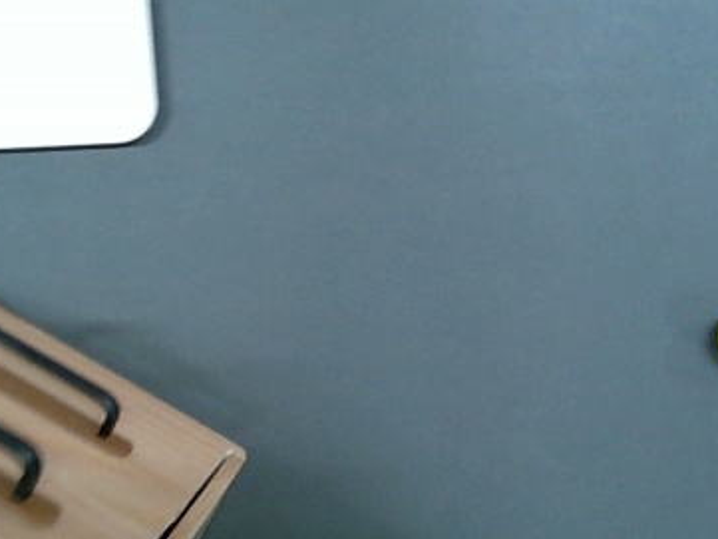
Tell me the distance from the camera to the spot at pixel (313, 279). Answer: about 704 mm
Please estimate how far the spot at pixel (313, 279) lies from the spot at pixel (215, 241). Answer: about 95 mm
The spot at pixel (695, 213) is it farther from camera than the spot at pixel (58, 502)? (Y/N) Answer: Y
